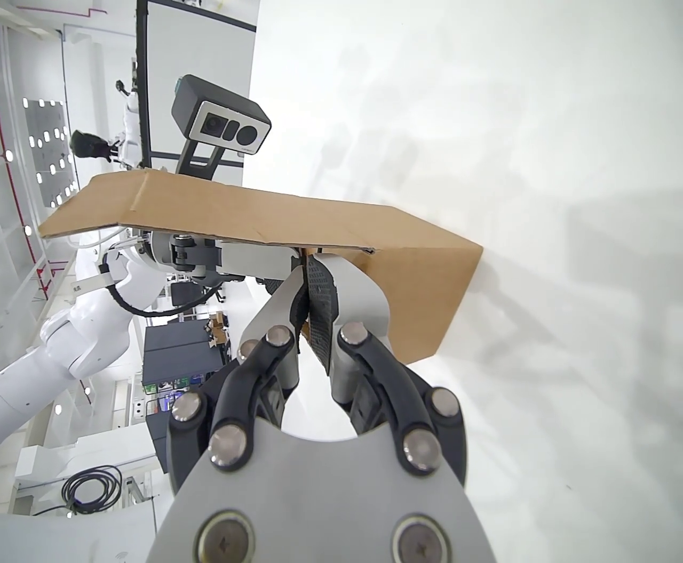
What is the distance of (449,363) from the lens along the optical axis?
165mm

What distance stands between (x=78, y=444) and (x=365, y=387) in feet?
22.650

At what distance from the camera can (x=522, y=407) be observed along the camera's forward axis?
12.6 cm

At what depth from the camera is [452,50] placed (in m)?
0.145

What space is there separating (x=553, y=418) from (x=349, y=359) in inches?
4.60

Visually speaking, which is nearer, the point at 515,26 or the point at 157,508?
the point at 515,26

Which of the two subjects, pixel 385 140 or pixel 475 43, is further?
pixel 385 140

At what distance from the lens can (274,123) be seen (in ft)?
1.394

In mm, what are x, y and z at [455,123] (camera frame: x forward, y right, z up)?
(149, 79, 91)

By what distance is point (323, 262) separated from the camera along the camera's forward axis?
10.4 cm

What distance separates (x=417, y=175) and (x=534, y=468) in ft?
0.605

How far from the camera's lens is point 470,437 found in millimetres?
153

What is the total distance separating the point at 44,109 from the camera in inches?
169.00

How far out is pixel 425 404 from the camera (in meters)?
0.068

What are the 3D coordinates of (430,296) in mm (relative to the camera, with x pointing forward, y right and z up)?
(139, 57, -12)

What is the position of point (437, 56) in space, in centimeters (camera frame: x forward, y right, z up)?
(15.5, 7.3, 14.0)

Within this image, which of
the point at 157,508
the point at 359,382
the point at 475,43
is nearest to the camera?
the point at 359,382

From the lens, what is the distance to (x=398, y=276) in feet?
0.406

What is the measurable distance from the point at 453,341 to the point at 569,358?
0.061 metres

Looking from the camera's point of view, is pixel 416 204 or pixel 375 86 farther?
pixel 375 86

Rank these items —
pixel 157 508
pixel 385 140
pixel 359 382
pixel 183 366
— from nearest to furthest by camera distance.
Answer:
1. pixel 359 382
2. pixel 385 140
3. pixel 157 508
4. pixel 183 366

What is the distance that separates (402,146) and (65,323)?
513 mm

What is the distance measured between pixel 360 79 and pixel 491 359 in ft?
0.810
